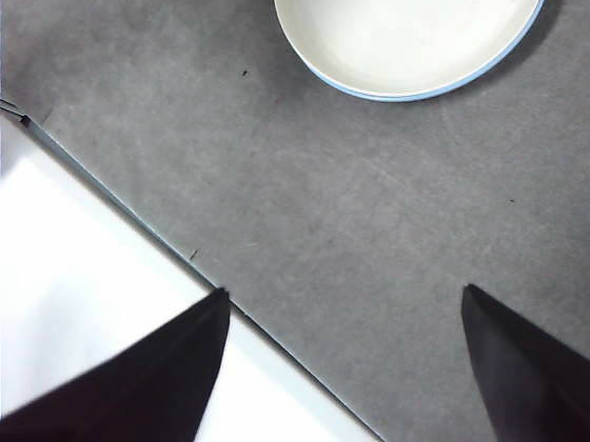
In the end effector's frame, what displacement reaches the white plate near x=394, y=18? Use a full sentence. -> In gripper coordinates, the offset from the fingertips to the white plate near x=394, y=18 is 0.038 meters to the right, 0.061 meters up and 0.287 meters forward.
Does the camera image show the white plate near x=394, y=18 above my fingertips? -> Yes.
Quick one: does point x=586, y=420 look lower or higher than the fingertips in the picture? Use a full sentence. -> Point x=586, y=420 is lower in the picture.
